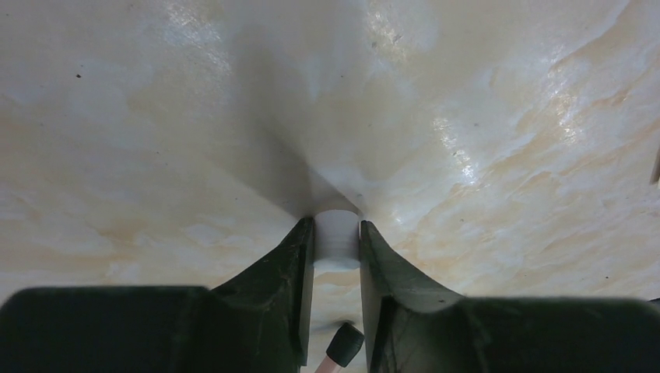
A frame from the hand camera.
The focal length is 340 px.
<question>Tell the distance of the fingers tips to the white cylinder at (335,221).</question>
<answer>About 1.3 centimetres straight-line.</answer>
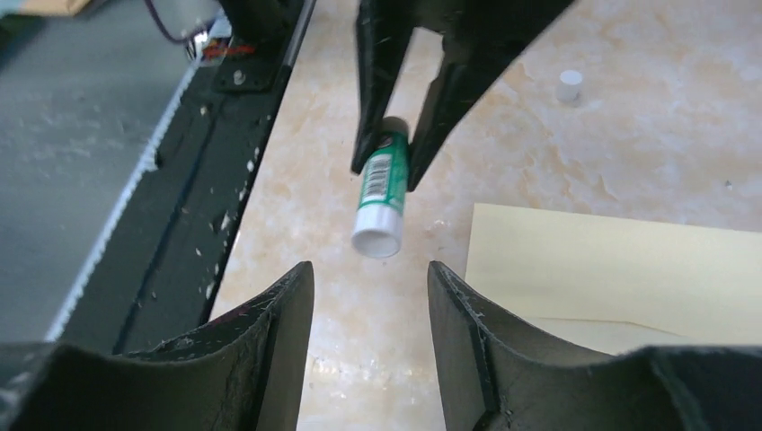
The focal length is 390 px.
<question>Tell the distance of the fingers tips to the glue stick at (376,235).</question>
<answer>About 1.4 centimetres straight-line.</answer>
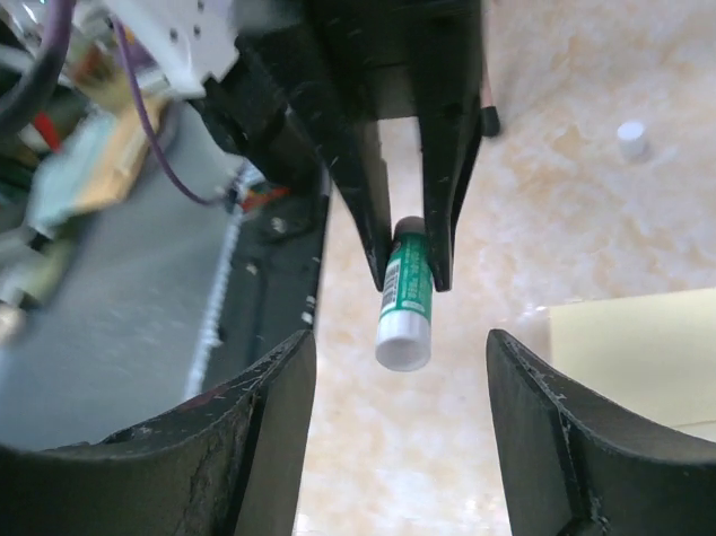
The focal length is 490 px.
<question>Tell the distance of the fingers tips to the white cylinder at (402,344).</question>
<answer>About 1.9 centimetres straight-line.</answer>
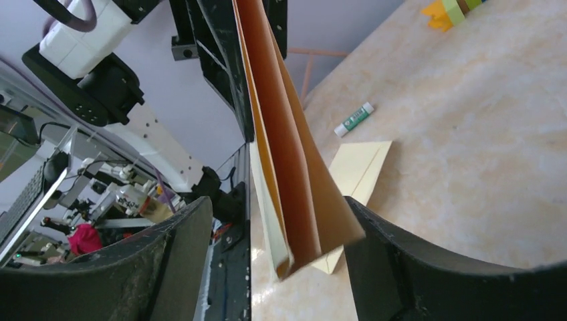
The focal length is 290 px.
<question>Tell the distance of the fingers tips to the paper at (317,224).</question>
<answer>About 8.6 centimetres straight-line.</answer>
